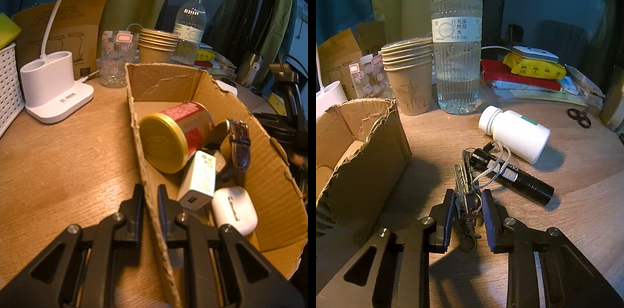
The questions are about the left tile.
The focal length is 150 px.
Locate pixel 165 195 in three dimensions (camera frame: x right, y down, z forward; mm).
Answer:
(9, 30, 103)

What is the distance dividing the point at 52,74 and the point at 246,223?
28.7 cm

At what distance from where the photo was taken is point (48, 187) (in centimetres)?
10.9

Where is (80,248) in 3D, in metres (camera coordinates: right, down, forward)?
(-0.038, 0.050, 0.058)

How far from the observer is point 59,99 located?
0.559 ft

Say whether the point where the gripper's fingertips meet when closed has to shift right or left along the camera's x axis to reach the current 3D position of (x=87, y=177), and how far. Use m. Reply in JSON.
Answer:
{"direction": "left", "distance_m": 0.057}

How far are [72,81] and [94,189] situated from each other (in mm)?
186

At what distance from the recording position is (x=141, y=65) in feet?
0.557

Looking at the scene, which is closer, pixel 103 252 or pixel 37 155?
pixel 103 252

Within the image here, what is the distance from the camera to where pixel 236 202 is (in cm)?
11.4

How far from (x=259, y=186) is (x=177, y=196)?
9.1 centimetres

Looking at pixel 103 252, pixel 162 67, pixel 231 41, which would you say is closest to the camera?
pixel 103 252

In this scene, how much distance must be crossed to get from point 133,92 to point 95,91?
77mm

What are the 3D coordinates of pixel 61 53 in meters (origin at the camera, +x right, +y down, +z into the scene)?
(-0.149, -0.166, 0.159)

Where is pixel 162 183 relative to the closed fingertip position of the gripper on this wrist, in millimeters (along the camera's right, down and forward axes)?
(13, -6, 5)

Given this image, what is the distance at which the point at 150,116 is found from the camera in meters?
0.115

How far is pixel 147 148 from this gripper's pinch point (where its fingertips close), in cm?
3.9

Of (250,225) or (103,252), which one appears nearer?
(103,252)

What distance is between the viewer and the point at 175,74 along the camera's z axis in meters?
0.192

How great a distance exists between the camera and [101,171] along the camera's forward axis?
13.4 centimetres

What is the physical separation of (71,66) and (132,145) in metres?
0.169

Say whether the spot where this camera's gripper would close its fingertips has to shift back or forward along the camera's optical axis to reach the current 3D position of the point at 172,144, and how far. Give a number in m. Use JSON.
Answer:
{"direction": "back", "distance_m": 0.018}

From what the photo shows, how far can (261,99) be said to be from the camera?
1.399 ft

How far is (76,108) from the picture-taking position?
17.8 cm

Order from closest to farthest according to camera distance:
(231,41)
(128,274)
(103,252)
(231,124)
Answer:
1. (103,252)
2. (128,274)
3. (231,124)
4. (231,41)

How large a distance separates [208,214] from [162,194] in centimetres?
5.8

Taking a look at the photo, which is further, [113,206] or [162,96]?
[162,96]
